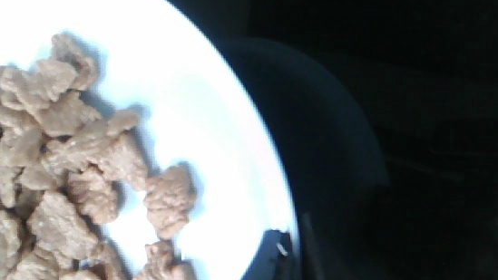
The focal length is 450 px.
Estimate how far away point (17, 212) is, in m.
0.181
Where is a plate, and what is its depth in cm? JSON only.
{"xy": [161, 69], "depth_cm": 14.8}
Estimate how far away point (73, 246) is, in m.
0.174
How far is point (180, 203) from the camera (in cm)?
15.5
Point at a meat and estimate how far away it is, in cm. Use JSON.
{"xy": [170, 199], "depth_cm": 15.6}
